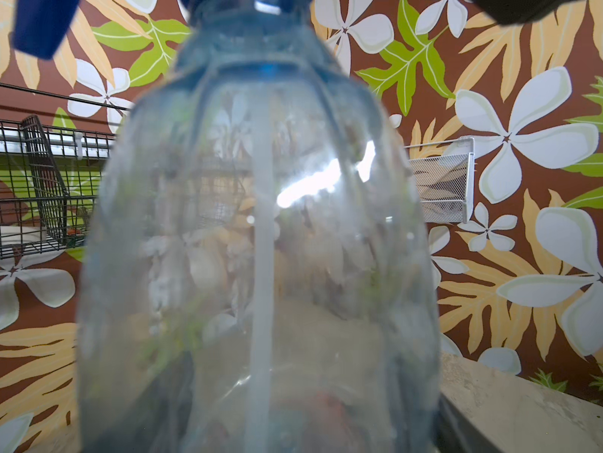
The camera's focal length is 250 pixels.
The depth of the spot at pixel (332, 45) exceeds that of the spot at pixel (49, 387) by 31.1 cm.
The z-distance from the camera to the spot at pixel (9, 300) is 31.9 cm.
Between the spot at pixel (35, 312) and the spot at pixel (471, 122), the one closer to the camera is the spot at pixel (35, 312).
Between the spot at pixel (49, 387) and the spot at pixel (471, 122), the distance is 85.2 cm.
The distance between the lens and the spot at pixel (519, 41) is 46.9 cm.
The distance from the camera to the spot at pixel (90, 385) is 10.9 cm.
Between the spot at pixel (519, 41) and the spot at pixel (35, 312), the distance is 88.6 cm.
